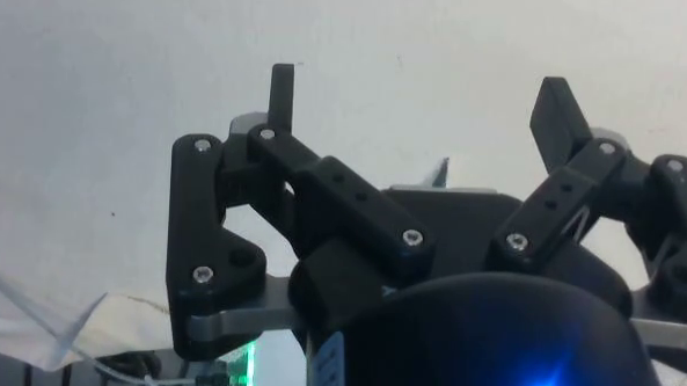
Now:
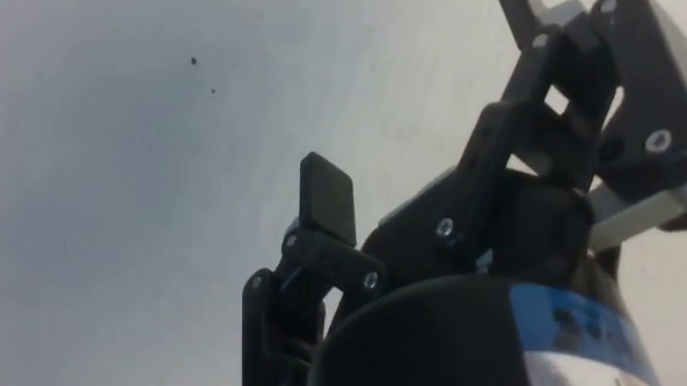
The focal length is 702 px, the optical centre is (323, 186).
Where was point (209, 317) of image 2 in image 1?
[221, 66]
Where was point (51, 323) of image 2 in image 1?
[75, 71]
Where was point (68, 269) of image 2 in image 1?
[96, 10]
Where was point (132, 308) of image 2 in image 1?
[152, 56]
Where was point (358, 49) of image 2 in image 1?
out of view
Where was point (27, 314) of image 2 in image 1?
[52, 60]
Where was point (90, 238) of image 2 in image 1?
out of view
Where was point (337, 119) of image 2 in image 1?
out of view
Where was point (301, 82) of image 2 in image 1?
out of view
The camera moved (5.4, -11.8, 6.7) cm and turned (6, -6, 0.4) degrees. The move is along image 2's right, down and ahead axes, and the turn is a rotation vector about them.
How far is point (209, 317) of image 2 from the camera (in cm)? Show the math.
Same point in image 1: (221, 66)
Lens distortion: small
Corrected for the turn = (221, 66) rotated by (-6, 6, -0.4) degrees = (295, 142)
Parallax in y = 142 − 317 = -175 px
Pixels from centre = 142 − 186 = -44 px
Depth = (focal length × move down − pixels from centre × move ahead) / parallax = (702 × (-11.8) − (-44) × 6.7) / (-175) = (-8283.6 − (-294.8)) / (-175) = -7988.8 / (-175) = 45.7 cm
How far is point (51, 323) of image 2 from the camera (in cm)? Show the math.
Same point in image 1: (75, 71)
Lens distortion: small
Corrected for the turn = (75, 71) rotated by (-6, 6, -0.4) degrees = (157, 149)
Parallax in y = 149 − 323 = -174 px
Pixels from centre = 149 − 186 = -37 px
Depth = (focal length × move down − pixels from centre × move ahead) / parallax = (702 × (-11.8) − (-37) × 6.7) / (-174) = (-8283.6 − (-247.9)) / (-174) = -8035.7 / (-174) = 46.2 cm
